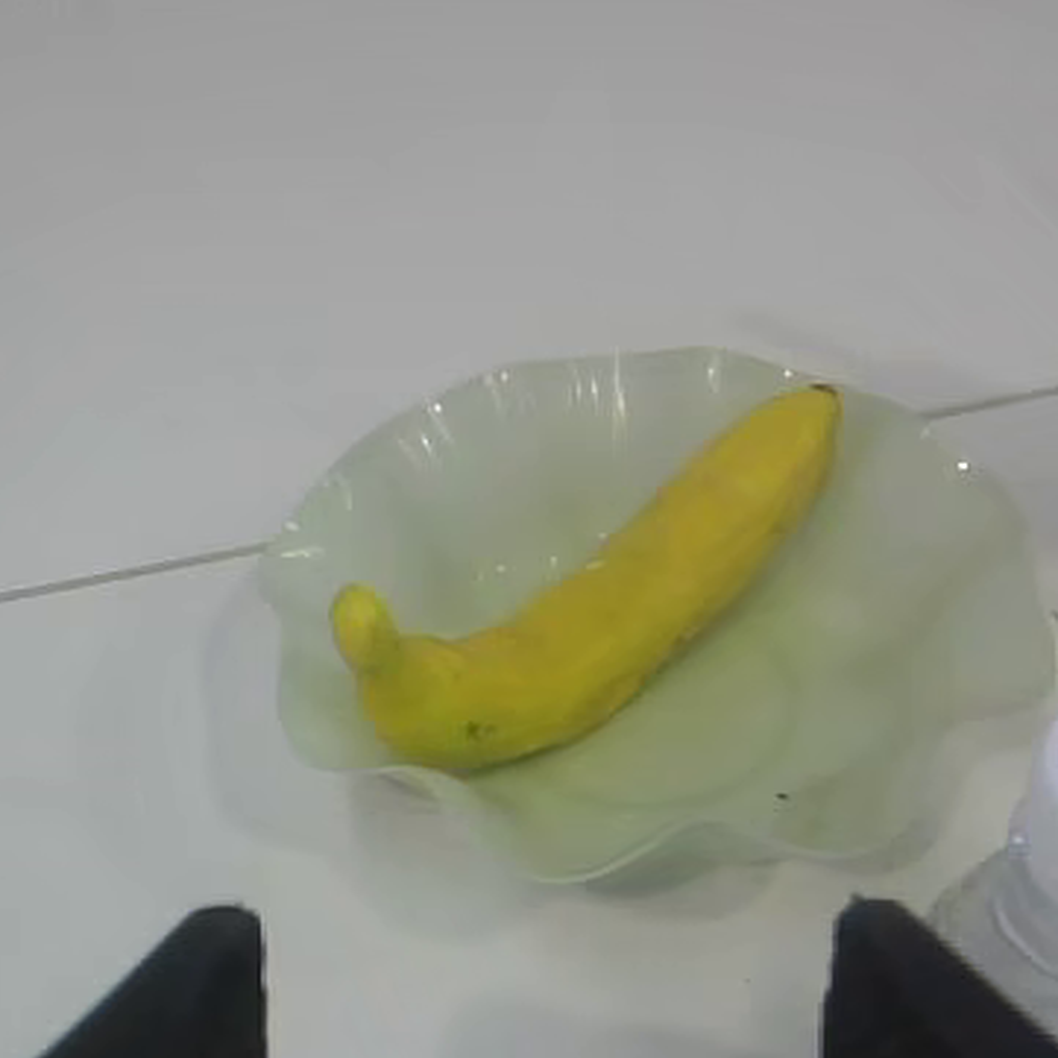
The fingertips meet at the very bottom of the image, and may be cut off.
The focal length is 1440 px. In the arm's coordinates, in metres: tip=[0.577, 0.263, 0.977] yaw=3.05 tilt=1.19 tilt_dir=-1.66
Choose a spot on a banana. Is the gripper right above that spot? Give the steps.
Banana: at (511, 690)
Spot straight below the gripper: below the image
Error right in the image ≈ -0.009 m
Error up in the image ≈ 0.211 m
Image right, in the arm's axes = (cos(yaw), sin(yaw)) = (cos(3.05), sin(3.05)) = (-0.996, 0.091)
Image up, in the arm's axes = (-sin(yaw), cos(yaw)) = (-0.091, -0.996)
Move = error right × image right + error up × image up = -0.009 × (-0.996, 0.091) + 0.211 × (-0.091, -0.996) = (-0.010, -0.211) m
Target = tip + move = (0.577, 0.263) + (-0.010, -0.211) = (0.567, 0.052) m
Distance to move = √((-0.010)² + (-0.211)²) = 0.211 m
Lined up (within 0.02 m)? 0.211 ≥ 0.02, so no
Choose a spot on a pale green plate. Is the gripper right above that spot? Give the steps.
Pale green plate: at (898, 628)
Spot straight below the gripper: below the image
Error right in the image ≈ 0.105 m
Error up in the image ≈ 0.252 m
Image right, in the arm's axes = (cos(yaw), sin(yaw)) = (cos(3.05), sin(3.05)) = (-0.996, 0.091)
Image up, in the arm's axes = (-sin(yaw), cos(yaw)) = (-0.091, -0.996)
Move = error right × image right + error up × image up = 0.105 × (-0.996, 0.091) + 0.252 × (-0.091, -0.996) = (-0.128, -0.241) m
Target = tip + move = (0.577, 0.263) + (-0.128, -0.241) = (0.449, 0.022) m
Distance to move = √((-0.128)² + (-0.241)²) = 0.273 m
Lined up (within 0.02 m)? 0.273 ≥ 0.02, so no
